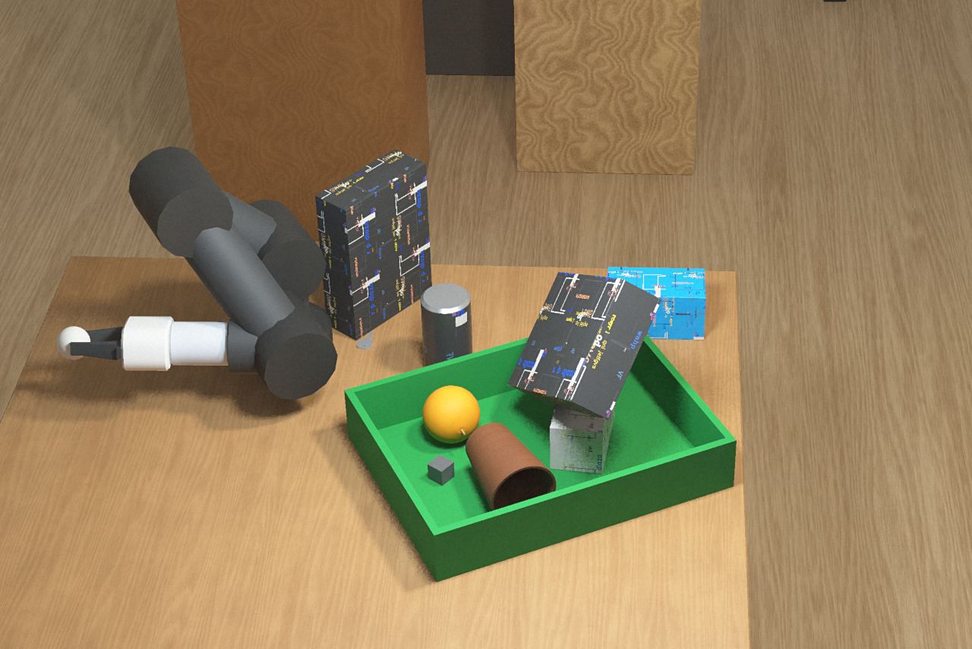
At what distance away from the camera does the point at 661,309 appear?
2713 millimetres

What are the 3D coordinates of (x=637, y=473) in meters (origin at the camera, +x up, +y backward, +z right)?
(-0.179, -2.412, 0.182)

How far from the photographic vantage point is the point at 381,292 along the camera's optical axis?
2758mm

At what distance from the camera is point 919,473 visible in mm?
3472

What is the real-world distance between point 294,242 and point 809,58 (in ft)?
7.673

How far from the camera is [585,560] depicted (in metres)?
2.397

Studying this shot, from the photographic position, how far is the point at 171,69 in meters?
4.686

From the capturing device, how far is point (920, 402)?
362.9cm

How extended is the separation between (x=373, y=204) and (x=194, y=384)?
341 mm

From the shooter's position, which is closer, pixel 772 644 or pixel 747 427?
pixel 772 644

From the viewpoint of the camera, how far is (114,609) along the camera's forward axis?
2.350 m

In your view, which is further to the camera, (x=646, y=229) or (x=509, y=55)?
(x=509, y=55)

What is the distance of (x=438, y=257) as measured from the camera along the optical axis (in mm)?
4039

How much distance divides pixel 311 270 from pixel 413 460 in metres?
0.293

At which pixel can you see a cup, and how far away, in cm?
[506, 466], 240.8 cm

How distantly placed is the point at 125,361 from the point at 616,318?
638 mm

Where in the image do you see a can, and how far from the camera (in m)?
(446,323), 2.614 m

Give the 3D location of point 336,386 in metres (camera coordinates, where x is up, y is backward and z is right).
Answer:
(-0.083, -2.678, -0.199)
